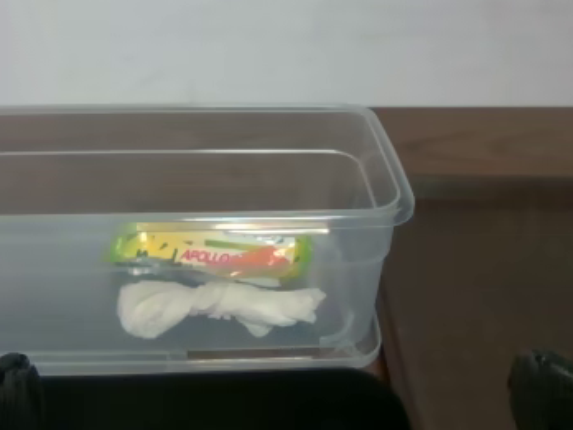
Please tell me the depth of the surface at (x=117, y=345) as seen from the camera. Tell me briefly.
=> In this image, the depth of the surface at (x=117, y=345) is roughly 295 mm.
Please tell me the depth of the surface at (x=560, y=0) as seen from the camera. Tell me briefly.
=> In this image, the depth of the surface at (x=560, y=0) is roughly 559 mm.
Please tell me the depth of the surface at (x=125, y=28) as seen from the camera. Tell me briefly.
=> In this image, the depth of the surface at (x=125, y=28) is roughly 551 mm.
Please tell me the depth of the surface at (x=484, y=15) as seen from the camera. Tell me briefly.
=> In this image, the depth of the surface at (x=484, y=15) is roughly 563 mm.
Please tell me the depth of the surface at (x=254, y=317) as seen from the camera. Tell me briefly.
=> In this image, the depth of the surface at (x=254, y=317) is roughly 299 mm.
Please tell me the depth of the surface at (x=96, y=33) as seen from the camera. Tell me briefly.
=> In this image, the depth of the surface at (x=96, y=33) is roughly 552 mm.
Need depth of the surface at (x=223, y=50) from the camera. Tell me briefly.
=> The distance between the lens and the surface at (x=223, y=50) is 568 mm.
